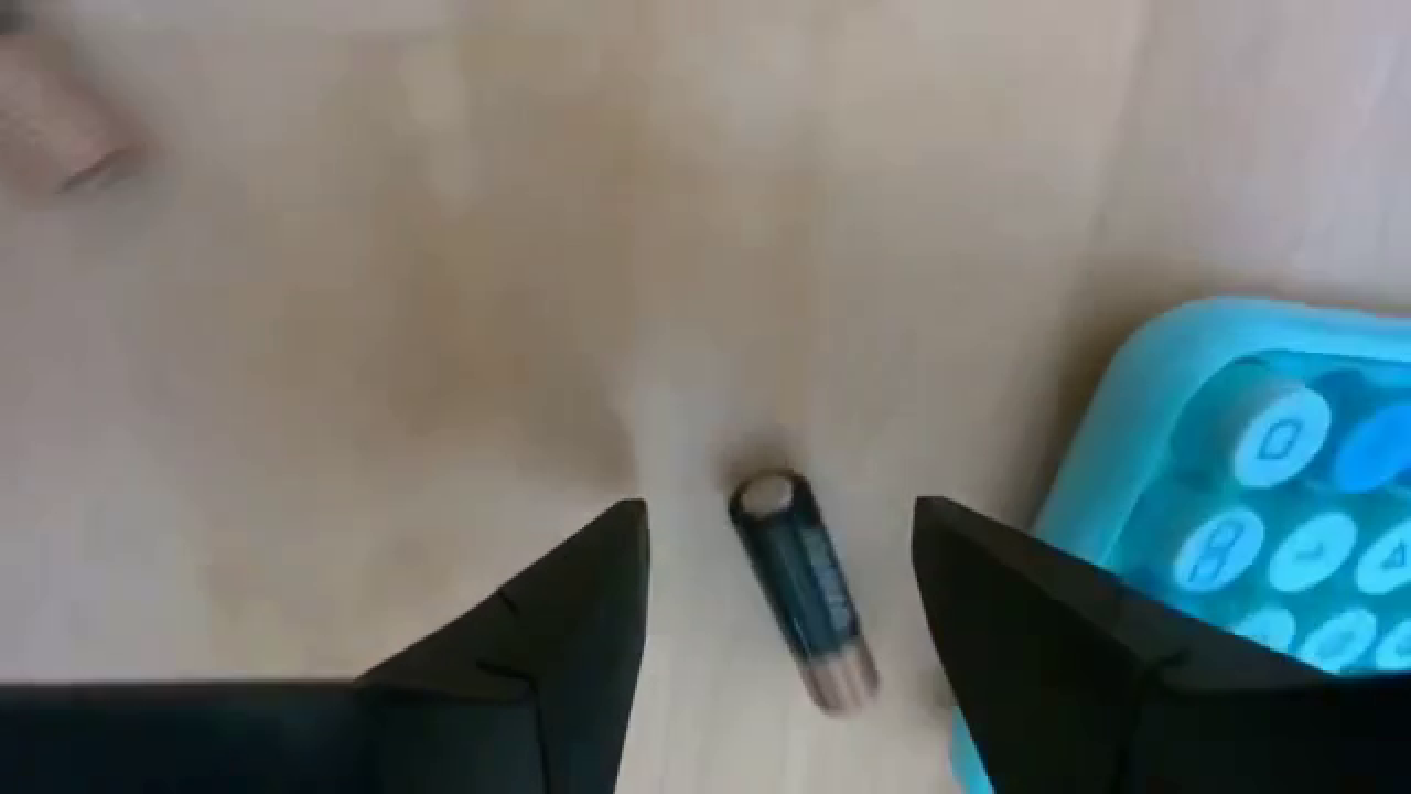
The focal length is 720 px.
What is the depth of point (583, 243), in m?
0.094
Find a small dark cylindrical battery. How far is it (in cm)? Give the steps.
Pixel: (777, 517)
Opposite edges: (773, 606), (841, 576)
Size in the image = √((841 − 773)² + (606 − 576)²) = 74 px
True size ≈ 1.2 cm
Distance = focal length × true size / size in the image = 720 × 1.2 / 74 = 11.7 cm
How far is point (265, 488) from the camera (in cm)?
10.1
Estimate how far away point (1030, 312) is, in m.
0.110
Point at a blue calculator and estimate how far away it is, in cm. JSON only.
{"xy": [1231, 492], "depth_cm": 10.2}
